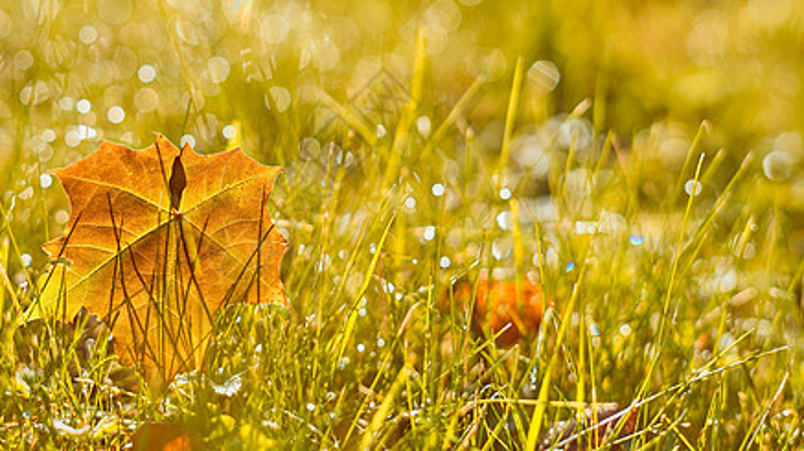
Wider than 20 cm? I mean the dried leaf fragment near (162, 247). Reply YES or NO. NO
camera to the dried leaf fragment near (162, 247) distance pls Around 59.7 cm.
